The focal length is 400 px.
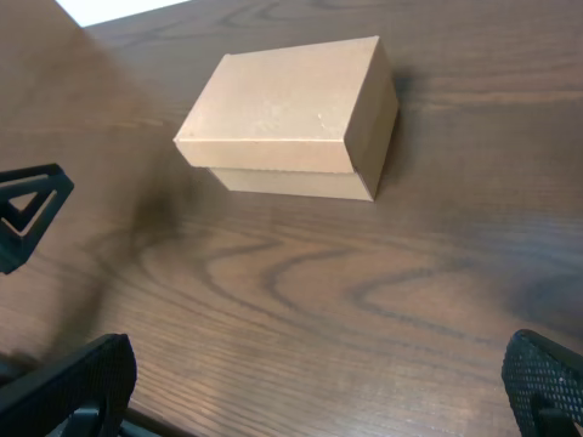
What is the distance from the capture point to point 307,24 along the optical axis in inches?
24.19

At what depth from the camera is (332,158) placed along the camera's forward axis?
345 millimetres

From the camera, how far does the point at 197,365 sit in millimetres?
402

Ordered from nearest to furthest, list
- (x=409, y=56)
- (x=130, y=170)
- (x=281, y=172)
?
(x=281, y=172), (x=409, y=56), (x=130, y=170)

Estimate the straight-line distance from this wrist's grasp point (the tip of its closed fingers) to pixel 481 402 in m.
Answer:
0.253

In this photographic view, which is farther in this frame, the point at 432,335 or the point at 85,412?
the point at 432,335

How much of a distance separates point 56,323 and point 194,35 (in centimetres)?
54.8

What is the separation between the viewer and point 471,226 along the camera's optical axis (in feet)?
1.148

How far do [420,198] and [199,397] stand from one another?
290mm

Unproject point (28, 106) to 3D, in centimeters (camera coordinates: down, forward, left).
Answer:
(-25.4, 91.6, 59.1)

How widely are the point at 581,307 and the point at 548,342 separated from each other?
264 mm

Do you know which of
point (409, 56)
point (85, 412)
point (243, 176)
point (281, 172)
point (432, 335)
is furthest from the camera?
point (409, 56)

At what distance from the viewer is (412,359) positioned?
0.318m

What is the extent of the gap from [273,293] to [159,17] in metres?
0.736

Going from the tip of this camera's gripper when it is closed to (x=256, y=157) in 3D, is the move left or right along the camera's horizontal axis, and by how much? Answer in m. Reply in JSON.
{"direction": "left", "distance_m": 0.038}

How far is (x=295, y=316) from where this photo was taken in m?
0.382

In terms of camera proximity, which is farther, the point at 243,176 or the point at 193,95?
the point at 193,95

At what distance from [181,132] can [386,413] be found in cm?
33.1

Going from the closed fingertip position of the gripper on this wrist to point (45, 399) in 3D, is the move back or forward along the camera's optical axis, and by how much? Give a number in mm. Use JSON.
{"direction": "back", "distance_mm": 24}

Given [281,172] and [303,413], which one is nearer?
[303,413]

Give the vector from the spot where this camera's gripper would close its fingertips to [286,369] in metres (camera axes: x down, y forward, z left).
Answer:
(0.103, 0.266, 0.010)

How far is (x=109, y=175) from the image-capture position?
63.7cm

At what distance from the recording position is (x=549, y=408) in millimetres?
78

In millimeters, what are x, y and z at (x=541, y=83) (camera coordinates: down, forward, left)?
(-140, 390, -259)

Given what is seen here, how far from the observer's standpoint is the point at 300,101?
372mm

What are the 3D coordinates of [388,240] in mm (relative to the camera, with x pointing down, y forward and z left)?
(22, 378, -94)

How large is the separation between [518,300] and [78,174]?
2.202ft
